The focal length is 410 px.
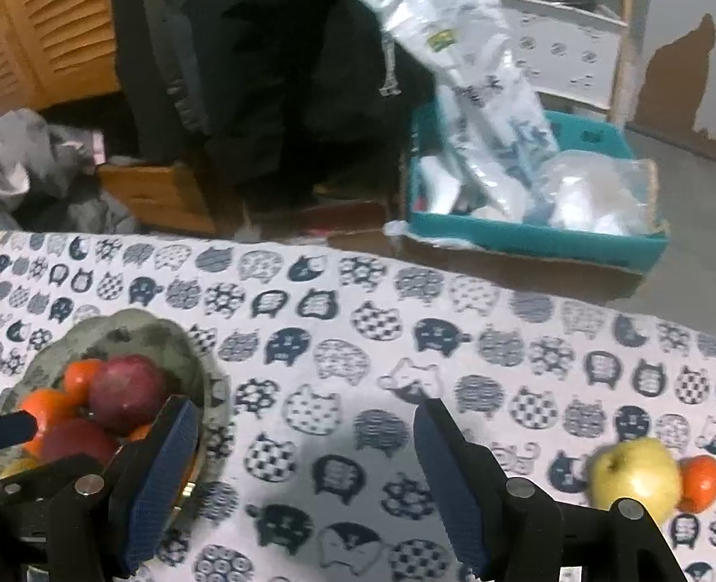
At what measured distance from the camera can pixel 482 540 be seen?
0.063 meters

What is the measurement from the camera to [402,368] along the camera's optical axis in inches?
12.59

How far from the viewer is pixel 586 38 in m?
0.485

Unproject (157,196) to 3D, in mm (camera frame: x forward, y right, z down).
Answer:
(866, -465, -227)

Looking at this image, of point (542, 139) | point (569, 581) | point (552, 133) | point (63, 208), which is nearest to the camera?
point (569, 581)

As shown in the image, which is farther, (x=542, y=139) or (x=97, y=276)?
(x=542, y=139)

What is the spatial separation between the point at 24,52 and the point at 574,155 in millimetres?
1073

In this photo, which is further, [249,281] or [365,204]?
[365,204]

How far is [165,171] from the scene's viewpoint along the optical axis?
79.5 centimetres

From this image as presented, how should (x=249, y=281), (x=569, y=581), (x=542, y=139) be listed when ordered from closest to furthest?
(x=569, y=581) < (x=249, y=281) < (x=542, y=139)

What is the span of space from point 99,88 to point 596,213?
899mm

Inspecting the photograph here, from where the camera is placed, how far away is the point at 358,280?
359 mm

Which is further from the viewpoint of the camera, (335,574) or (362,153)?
(362,153)

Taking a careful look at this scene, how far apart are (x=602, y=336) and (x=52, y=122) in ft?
3.931

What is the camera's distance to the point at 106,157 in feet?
2.826

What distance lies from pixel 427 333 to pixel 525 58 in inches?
20.41

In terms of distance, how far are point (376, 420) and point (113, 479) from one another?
0.240 meters

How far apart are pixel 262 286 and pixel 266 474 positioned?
0.183 metres

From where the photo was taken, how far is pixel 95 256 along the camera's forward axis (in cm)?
42.1

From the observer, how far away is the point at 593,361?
31.0 cm

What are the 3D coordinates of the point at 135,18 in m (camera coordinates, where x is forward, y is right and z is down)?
(0.444, -0.313, -0.413)

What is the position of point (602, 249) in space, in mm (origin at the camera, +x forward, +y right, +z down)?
(436, 301, -52)

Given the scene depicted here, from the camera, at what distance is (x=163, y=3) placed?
1.345 feet
